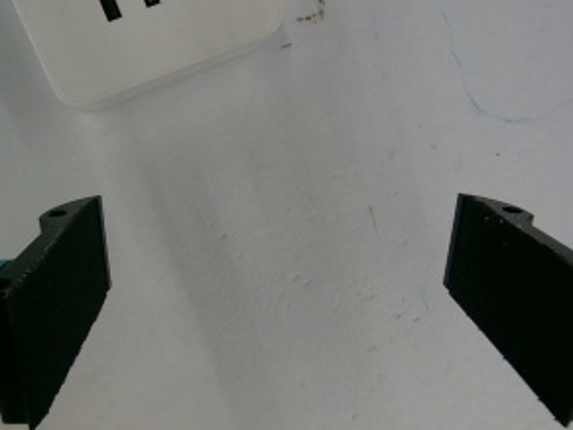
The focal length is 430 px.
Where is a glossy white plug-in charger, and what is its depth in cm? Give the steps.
Position in the image: (134, 20)
Edge pixels: (28, 32), (272, 32)
Size in pixels = 272 − 28 = 244 px
True size ≈ 8.2 cm
Depth = focal length × true size ÷ size in pixels = 430 × 8.2 ÷ 244 = 14.5 cm
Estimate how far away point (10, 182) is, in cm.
17.2
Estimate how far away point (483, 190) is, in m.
0.209
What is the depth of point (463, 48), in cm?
19.7
